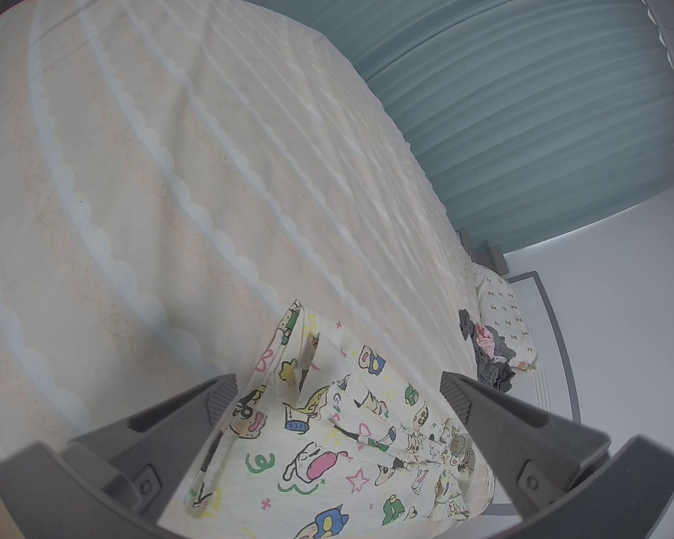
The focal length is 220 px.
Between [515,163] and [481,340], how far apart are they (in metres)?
1.215

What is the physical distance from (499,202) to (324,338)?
1.746 meters

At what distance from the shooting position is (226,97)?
0.668ft

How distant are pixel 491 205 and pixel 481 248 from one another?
0.424 m

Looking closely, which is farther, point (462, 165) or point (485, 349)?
point (462, 165)

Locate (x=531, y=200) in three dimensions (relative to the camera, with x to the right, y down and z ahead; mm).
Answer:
(1431, -513, 1215)

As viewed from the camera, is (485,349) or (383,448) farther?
(485,349)

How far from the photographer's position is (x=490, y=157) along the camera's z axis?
3.730 ft

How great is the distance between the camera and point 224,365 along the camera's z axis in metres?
0.133

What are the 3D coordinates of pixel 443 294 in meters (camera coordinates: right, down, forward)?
(0.305, 0.070, 0.582)

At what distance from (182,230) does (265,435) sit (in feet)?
0.511

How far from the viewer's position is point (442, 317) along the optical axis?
514 millimetres

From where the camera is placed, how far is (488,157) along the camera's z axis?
1144 millimetres

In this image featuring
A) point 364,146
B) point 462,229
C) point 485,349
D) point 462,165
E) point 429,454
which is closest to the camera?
point 429,454

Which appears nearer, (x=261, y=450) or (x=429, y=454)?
(x=261, y=450)

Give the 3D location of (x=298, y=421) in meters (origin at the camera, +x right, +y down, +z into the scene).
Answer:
(-0.028, 0.113, 0.139)

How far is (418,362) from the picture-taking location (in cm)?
34.7

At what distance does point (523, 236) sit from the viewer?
4.645ft

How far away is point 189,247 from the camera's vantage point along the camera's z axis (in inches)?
5.50

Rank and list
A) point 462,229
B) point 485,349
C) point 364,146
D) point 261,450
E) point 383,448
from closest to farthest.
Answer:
point 261,450
point 383,448
point 364,146
point 485,349
point 462,229

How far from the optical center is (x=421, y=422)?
296 millimetres

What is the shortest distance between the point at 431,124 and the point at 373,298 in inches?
53.81

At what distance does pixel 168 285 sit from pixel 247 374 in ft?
0.274
